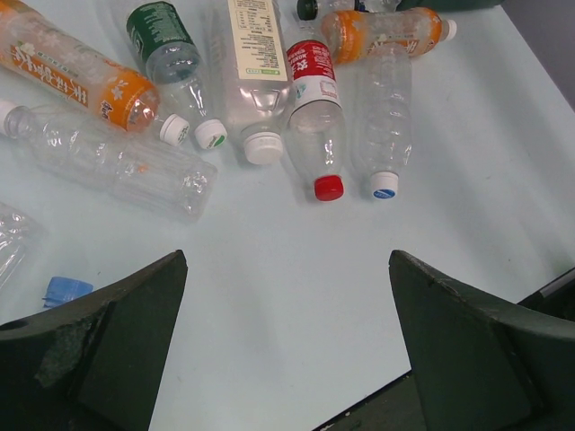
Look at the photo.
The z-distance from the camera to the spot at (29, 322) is 8.0 centimeters.
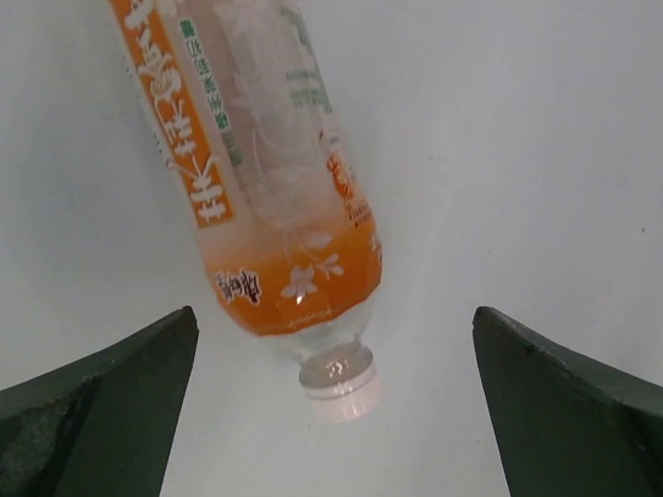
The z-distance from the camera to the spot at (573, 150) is 25.4 centimeters.
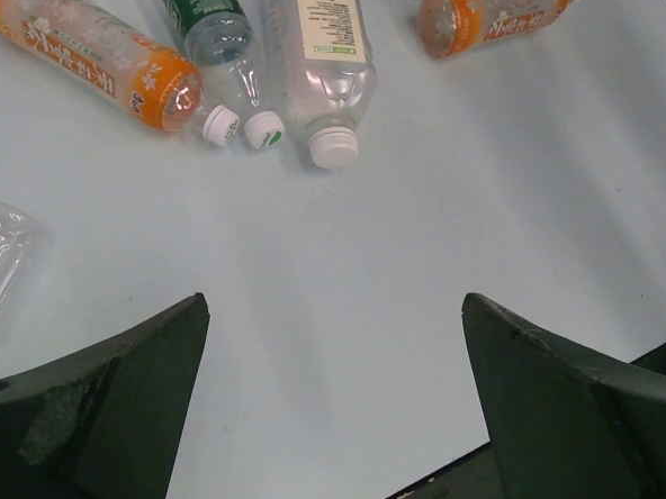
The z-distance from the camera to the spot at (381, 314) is 38.0 centimeters.
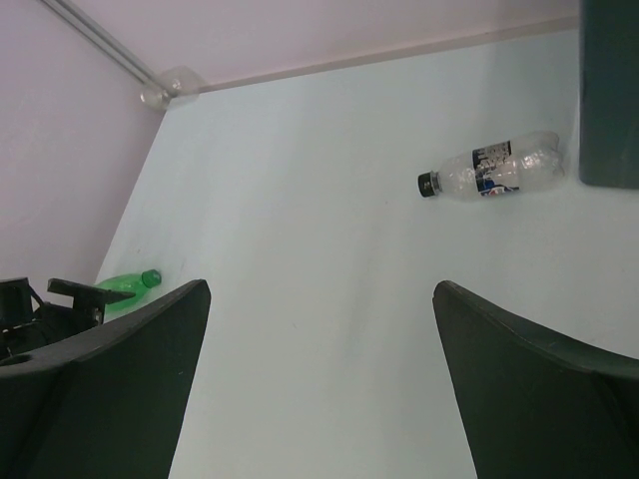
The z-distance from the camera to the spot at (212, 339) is 60.1 centimeters.
